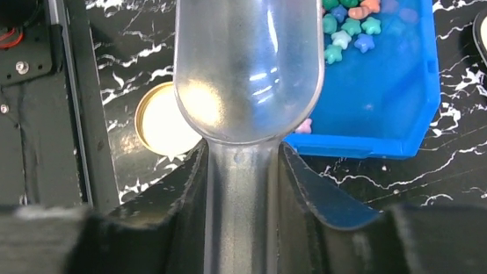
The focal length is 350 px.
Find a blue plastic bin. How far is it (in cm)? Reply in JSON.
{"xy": [376, 108], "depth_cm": 38.9}
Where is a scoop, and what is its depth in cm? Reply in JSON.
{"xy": [249, 65], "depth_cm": 15.3}
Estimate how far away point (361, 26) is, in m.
0.412
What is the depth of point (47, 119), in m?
0.410
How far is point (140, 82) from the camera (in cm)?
41.9
